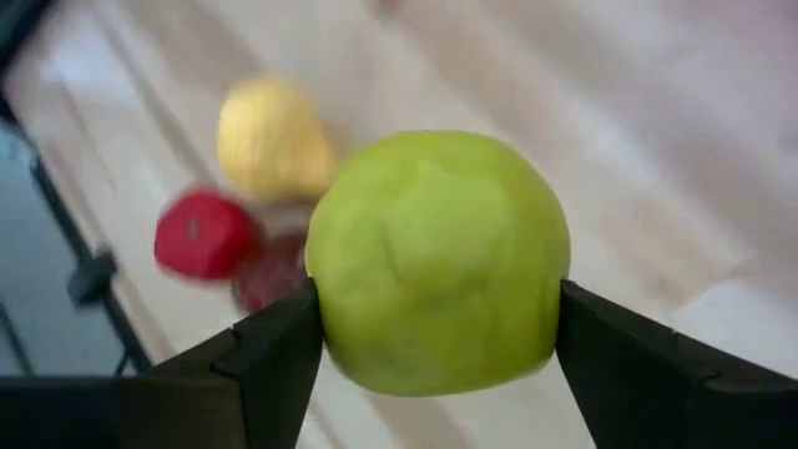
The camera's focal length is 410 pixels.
Up or down in image to aim the fingers at the fruit located at [439, 247] ... up
